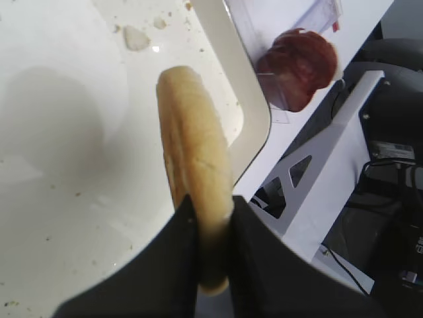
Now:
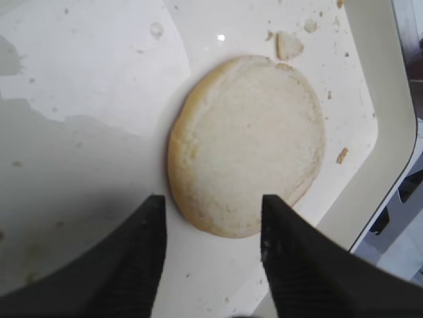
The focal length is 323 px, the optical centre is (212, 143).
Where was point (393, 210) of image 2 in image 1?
[288, 195]
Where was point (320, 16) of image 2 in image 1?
[170, 16]
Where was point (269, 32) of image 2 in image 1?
[116, 25]
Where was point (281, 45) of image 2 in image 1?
[128, 37]
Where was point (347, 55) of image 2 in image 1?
[202, 50]
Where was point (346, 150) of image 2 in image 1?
hidden
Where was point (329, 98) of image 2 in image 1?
hidden
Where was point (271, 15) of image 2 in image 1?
[117, 11]
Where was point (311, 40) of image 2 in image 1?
[162, 35]
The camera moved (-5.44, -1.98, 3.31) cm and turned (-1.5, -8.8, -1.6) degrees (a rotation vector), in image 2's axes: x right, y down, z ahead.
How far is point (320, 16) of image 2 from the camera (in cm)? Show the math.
Match in image 1: (170, 16)
Lens distortion: small
Without the rotation = (170, 16) rotated by (1.5, 8.8, 1.6) degrees = (223, 7)
Parallax in x = 223 - 320 = -97 px
Pixels from centre = 223 - 212 = 11 px
Depth = (focal length * move right - pixels from centre * move ahead) / parallax = (323 * (-5.44) - 11 * 3.31) / (-97) = (-1757.12 - 36.41) / (-97) = -1793.53 / (-97) = 18.5 cm
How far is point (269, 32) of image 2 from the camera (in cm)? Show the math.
Match in image 1: (116, 25)
Lens distortion: small
Without the rotation = (116, 25) rotated by (1.5, 8.8, 1.6) degrees = (171, 17)
Parallax in x = 171 - 269 = -98 px
Pixels from centre = 171 - 212 = -41 px
Depth = (focal length * move right - pixels from centre * move ahead) / parallax = (323 * (-5.44) - (-41) * 3.31) / (-98) = (-1757.12 - (-135.71)) / (-98) = -1621.41 / (-98) = 16.5 cm
